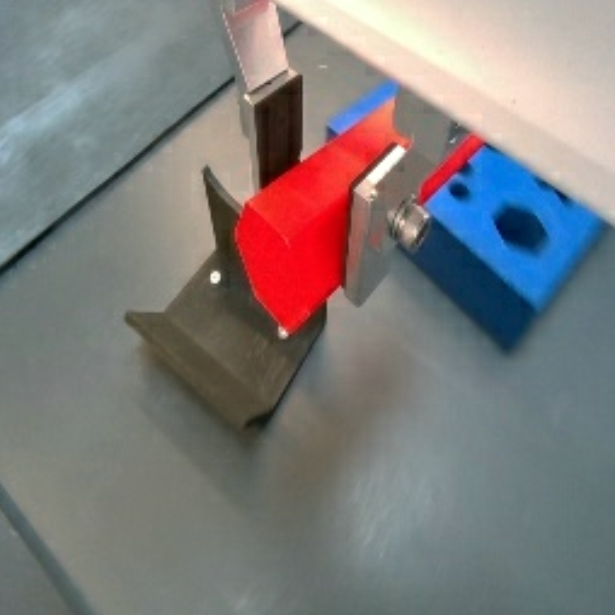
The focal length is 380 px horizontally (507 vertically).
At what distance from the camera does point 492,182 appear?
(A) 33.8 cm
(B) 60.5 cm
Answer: (A)
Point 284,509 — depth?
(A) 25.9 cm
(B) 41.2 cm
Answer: (A)
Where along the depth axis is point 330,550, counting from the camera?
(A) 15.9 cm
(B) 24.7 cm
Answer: (B)
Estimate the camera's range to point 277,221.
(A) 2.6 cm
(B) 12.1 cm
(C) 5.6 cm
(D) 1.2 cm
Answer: (B)
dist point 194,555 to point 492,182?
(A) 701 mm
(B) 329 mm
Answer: (B)
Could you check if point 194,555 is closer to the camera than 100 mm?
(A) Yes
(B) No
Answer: (B)
